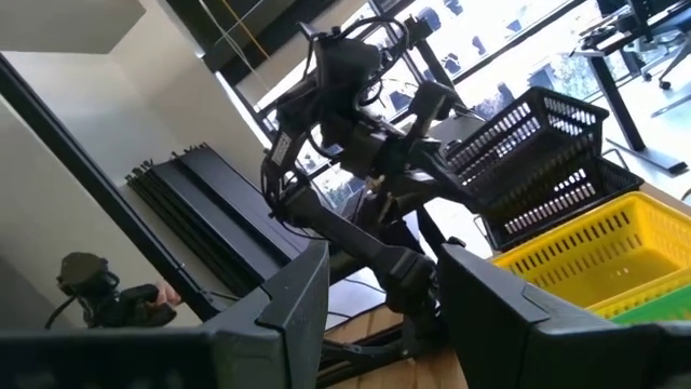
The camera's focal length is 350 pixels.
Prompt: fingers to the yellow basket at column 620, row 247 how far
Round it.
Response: 35 centimeters.

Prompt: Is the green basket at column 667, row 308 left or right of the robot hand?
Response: Right.

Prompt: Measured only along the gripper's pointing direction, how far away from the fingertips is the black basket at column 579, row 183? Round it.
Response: 33 centimeters.

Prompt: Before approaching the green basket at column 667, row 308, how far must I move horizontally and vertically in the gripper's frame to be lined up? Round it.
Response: 20 centimeters right, then 9 centimeters down.

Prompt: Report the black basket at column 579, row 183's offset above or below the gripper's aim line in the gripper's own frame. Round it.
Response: 9 centimeters down.

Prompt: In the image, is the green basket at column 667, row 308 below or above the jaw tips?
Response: Below.

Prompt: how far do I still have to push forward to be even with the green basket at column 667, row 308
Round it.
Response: 9 centimeters.

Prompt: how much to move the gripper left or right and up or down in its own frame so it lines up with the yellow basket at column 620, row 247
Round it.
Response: 25 centimeters right, then 11 centimeters down.

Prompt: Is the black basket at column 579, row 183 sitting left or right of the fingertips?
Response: Right.

